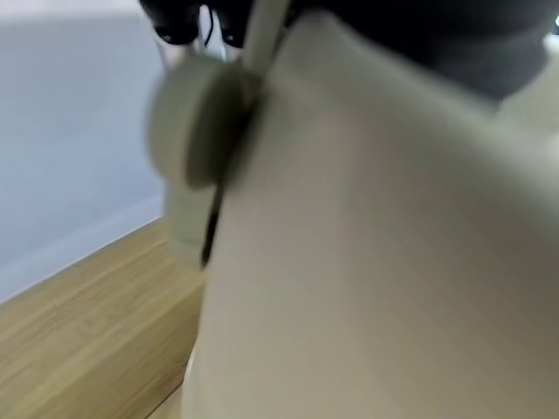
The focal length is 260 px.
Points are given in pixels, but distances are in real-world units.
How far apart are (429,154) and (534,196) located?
0.056ft

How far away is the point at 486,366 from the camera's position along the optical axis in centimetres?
7.0

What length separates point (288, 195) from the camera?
0.063m

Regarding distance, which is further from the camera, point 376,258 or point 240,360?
point 240,360

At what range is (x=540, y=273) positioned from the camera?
0.211 ft

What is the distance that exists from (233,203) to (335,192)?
0.029 metres

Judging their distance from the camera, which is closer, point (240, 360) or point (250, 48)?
point (250, 48)

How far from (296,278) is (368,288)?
0.78 inches

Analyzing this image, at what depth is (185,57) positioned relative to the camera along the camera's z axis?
2.38 inches

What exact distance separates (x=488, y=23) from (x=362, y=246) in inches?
1.93

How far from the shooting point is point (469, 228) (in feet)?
0.158

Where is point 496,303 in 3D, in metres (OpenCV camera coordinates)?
(0.054, 0.025, 0.067)

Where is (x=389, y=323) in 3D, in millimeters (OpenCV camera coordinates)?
(25, 28, 63)

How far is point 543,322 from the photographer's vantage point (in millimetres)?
64

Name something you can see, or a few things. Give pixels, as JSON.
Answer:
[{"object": "held slipper", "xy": [376, 245]}, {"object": "shelf", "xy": [79, 350]}]

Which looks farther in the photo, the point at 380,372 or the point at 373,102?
the point at 380,372

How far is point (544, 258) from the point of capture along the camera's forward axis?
0.064 meters

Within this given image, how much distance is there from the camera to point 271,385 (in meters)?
0.084
